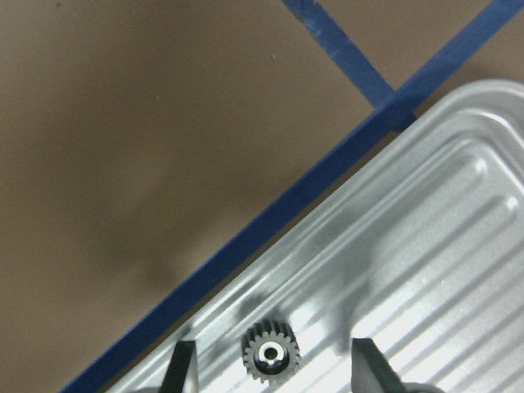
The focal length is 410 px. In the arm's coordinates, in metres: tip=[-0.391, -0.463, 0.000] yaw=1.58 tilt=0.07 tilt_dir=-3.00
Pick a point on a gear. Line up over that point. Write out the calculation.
Gear: pixel (269, 347)
Where the gripper would land: (274, 363)
Error right in the picture: about -0.002 m
Error up in the picture: about 0.009 m
Picture right, in the arm's axes = (cos(yaw), sin(yaw)) = (cos(1.58), sin(1.58)) = (-0.009, 1.000)
Picture up, in the arm's axes = (-sin(yaw), cos(yaw)) = (-1.000, -0.009)
Move = error right * picture right + error up * picture up = -0.002 * (-0.009, 1.000) + 0.009 * (-1.000, -0.009) = (-0.009, -0.002) m
New position = tip + move = (-0.391, -0.463) + (-0.009, -0.002) = (-0.400, -0.465) m
Distance to move = sqrt((-0.009)^2 + (-0.002)^2) = 0.009 m
Lined up already (within 0.02 m)? 0.009 < 0.02, so yes
